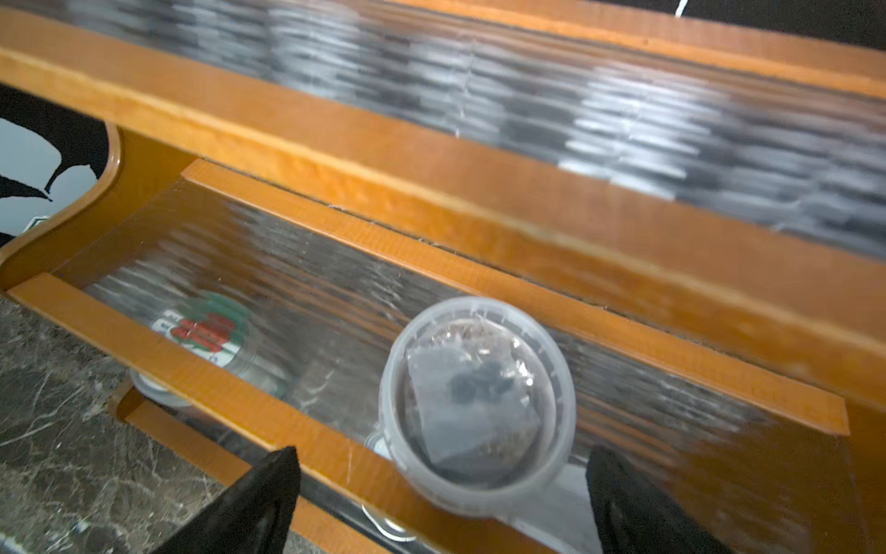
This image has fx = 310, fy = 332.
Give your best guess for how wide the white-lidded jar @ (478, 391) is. 67 mm
